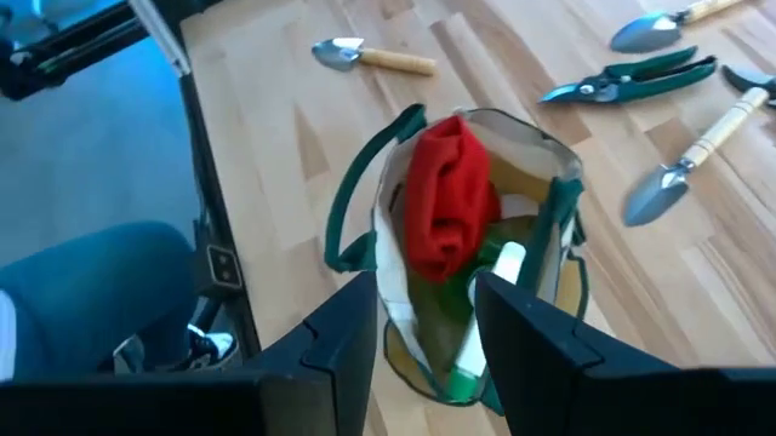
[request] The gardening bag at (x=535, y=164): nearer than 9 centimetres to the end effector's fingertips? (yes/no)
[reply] no
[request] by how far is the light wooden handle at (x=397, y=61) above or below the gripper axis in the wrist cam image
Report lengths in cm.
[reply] up: 6.6 centimetres
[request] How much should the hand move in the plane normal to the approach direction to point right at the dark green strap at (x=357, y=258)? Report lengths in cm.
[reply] left: 3.7 centimetres, then down: 6.4 centimetres
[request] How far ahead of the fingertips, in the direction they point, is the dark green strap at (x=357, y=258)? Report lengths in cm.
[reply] 14.5 centimetres
